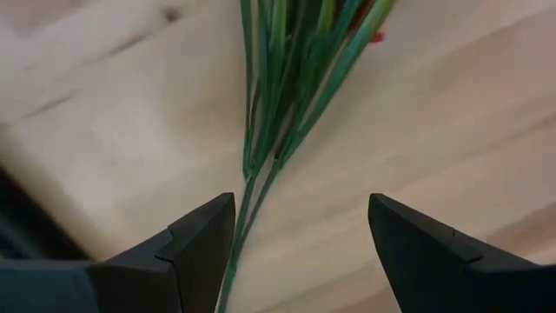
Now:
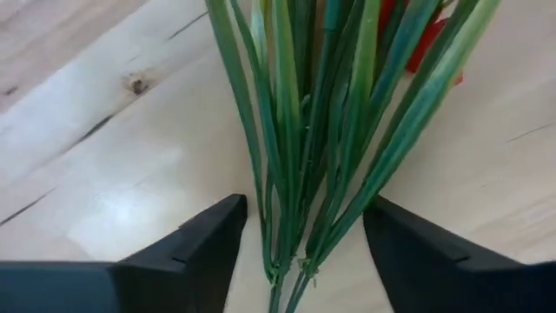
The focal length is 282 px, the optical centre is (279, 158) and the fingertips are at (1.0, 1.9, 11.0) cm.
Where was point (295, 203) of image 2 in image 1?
[272, 115]
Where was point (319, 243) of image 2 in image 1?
[285, 145]
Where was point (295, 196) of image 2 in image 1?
[273, 110]
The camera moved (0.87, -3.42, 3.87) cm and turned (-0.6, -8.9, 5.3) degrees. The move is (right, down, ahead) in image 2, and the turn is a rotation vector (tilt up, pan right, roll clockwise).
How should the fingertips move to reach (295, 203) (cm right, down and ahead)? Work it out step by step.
In image 1: (272, 115)
Lens distortion: small
With the camera's turn undone = (272, 115) rotated by (0.6, 8.9, -5.3) degrees = (312, 110)
Shift in y = 110 - 203 = -93 px
Pixels from centre = 110 - 158 = -48 px
Depth = (focal length * move down - pixels from centre * move ahead) / shift = (282 * (-3.42) - (-48) * 3.87) / (-93) = (-964.44 - (-185.76)) / (-93) = -778.68 / (-93) = 8.4 cm
Right of the camera = (x - centre x) * depth / focal length = (295 - 279) * 8.4 / 282 = 0.5 cm
Down from the camera = (y - centre y) * depth / focal length = (203 - 158) * 8.4 / 282 = 1.3 cm
Offset = (right, down, depth) - fingertips = (0.5, 1.3, 8.4) - (1.0, 1.9, 11.0) = (-0.5, -0.6, -2.6) cm
If I closed now, would that point be between the fingertips? maybe
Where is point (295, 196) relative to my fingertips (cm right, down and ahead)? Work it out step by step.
In image 1: (273, 110)
Lens distortion: small
With the camera's turn undone = (273, 110) rotated by (0.6, 8.9, -5.3) degrees = (312, 105)
Shift in y = 105 - 196 = -91 px
Pixels from centre = 105 - 158 = -53 px
Depth = (focal length * move down - pixels from centre * move ahead) / shift = (282 * (-3.42) - (-53) * 3.87) / (-91) = (-964.44 - (-205.11)) / (-91) = -759.33 / (-91) = 8.3 cm
Right of the camera = (x - centre x) * depth / focal length = (295 - 279) * 8.3 / 282 = 0.5 cm
Down from the camera = (y - centre y) * depth / focal length = (196 - 158) * 8.3 / 282 = 1.1 cm
Offset = (right, down, depth) - fingertips = (0.5, 1.1, 8.3) - (1.0, 1.9, 11.0) = (-0.5, -0.8, -2.7) cm
If I closed now, would that point be between the fingertips? maybe
